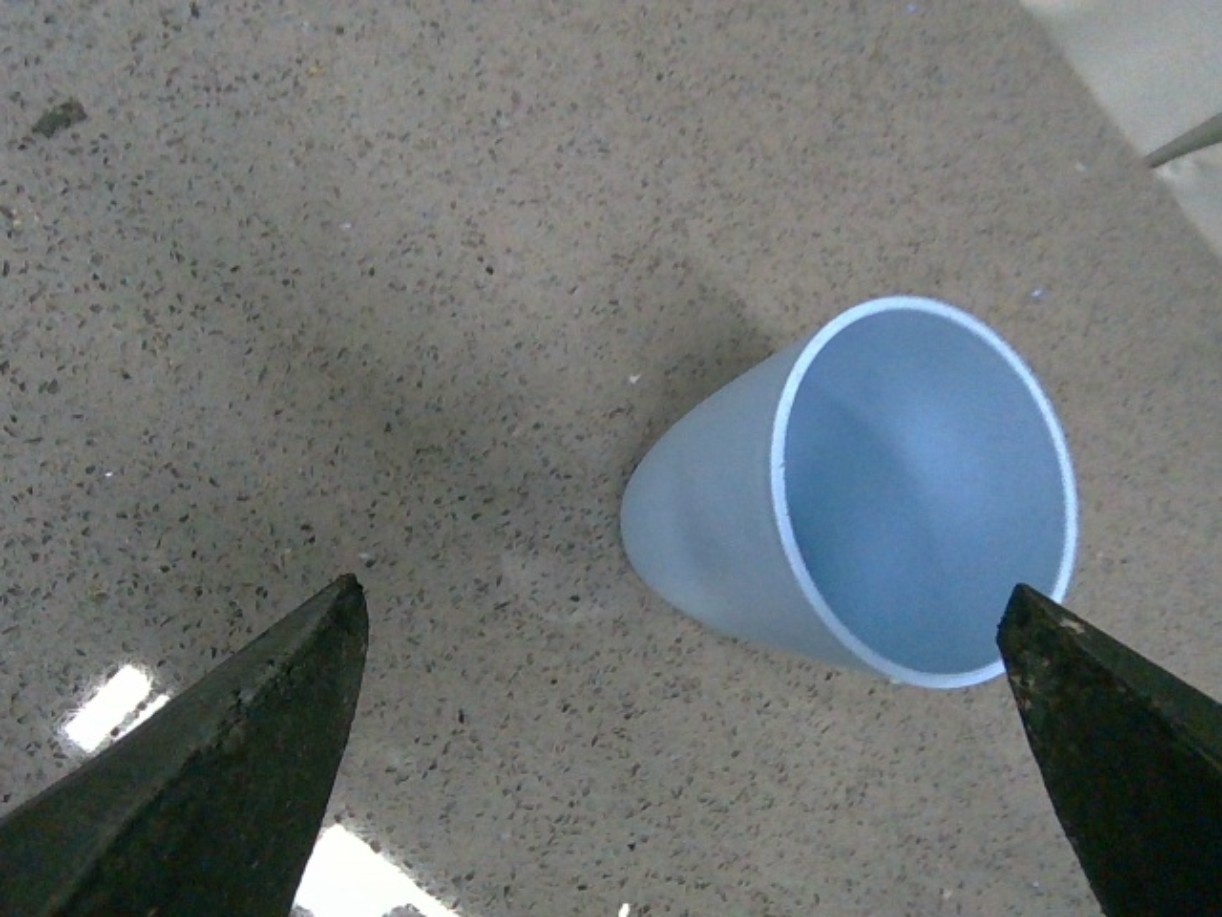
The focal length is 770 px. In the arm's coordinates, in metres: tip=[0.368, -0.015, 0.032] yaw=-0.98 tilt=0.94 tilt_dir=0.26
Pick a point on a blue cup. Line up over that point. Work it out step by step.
Blue cup: at (850, 511)
Where the gripper would land: (450, 674)
Error right in the image: about 0.099 m
Error up in the image: about 0.047 m
Image right, in the arm's axes = (cos(yaw), sin(yaw)) = (cos(-0.98), sin(-0.98)) = (0.557, -0.830)
Image up, in the arm's axes = (-sin(yaw), cos(yaw)) = (0.830, 0.557)
Move = error right * image right + error up * image up = 0.099 * (0.557, -0.830) + 0.047 * (0.830, 0.557) = (0.094, -0.056) m
Target = tip + move = (0.368, -0.015) + (0.094, -0.056) = (0.462, -0.071) m
Distance to move = sqrt(0.094^2 + (-0.056)^2) = 0.109 m
Lined up before moving (within 0.02 m)? 0.109 >= 0.02, so no
